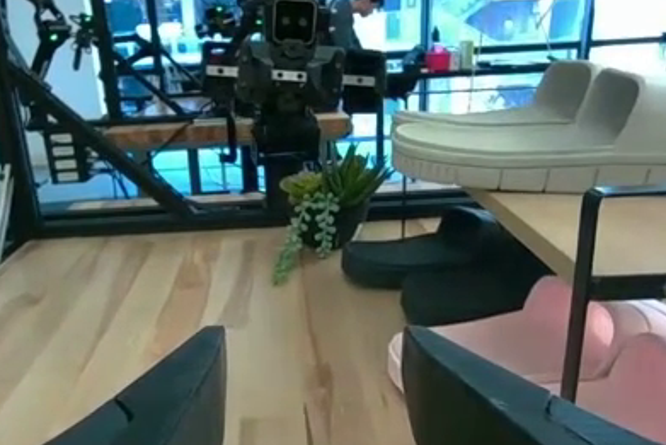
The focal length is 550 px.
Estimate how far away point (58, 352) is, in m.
0.474
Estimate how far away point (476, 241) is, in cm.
55.6
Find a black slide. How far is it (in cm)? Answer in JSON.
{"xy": [469, 239], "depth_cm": 56.4}
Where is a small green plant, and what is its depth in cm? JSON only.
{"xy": [329, 190], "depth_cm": 63.7}
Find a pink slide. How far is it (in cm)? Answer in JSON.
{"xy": [518, 340], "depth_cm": 41.4}
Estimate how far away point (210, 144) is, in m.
1.613
